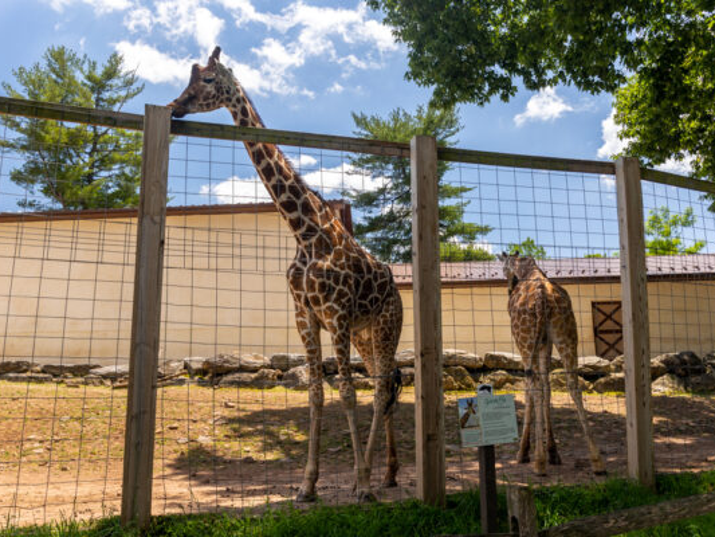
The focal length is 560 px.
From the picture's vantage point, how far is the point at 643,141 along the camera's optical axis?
13.0 m

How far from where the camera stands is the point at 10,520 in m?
4.91

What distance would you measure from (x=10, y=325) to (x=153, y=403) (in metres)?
14.9

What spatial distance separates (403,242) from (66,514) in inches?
614

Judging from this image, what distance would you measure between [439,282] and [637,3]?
7.04 m

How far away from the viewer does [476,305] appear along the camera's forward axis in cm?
1857

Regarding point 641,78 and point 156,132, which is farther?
point 641,78

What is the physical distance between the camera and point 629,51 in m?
10.1

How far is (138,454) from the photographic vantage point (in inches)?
171

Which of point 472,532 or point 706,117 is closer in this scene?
point 472,532

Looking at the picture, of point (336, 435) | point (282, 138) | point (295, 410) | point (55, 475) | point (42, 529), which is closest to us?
point (42, 529)

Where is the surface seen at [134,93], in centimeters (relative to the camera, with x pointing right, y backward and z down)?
(-1216, -3052, -956)

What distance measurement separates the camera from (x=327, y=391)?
43.1 ft

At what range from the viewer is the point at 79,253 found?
16.6 metres

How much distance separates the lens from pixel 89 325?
52.5 ft

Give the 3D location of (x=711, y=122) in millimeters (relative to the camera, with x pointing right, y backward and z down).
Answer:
(7462, -12091, -3069)

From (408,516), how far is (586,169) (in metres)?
4.12

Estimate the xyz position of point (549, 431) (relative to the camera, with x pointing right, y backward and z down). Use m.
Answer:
(2.51, -7.45, 2.13)

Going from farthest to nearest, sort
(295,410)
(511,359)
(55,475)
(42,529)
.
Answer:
(511,359) → (295,410) → (55,475) → (42,529)

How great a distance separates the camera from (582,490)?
556 cm

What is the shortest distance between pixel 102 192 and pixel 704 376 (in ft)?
82.8

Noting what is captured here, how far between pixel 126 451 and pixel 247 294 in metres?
12.0

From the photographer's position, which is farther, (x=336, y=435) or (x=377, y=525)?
(x=336, y=435)
